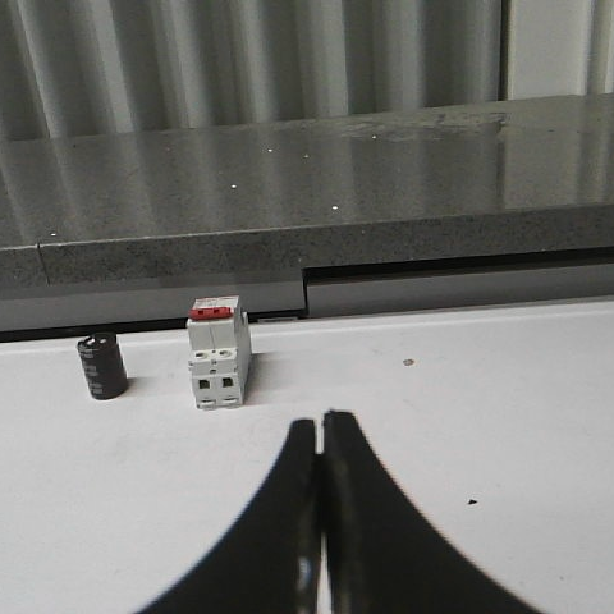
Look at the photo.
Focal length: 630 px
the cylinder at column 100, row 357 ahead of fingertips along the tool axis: 0.34 m
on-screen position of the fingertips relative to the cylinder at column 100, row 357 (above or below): below
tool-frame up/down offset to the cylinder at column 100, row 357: down: 0.15 m
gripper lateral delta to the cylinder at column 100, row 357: left: 0.17 m
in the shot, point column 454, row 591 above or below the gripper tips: below
